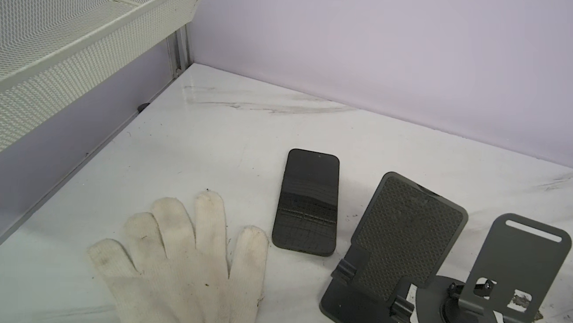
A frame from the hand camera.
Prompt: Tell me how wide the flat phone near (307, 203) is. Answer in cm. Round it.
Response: About 7 centimetres, judging by the image.

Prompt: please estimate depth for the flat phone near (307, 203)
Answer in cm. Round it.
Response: Looks like 37 centimetres.

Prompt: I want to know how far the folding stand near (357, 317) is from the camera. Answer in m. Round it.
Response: About 0.28 metres.

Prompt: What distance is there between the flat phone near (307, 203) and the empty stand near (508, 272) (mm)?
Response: About 206 millimetres.

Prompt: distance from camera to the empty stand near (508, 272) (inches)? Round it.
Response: 10 inches, roughly.

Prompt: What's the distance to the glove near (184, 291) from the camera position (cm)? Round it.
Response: It's 27 centimetres away.

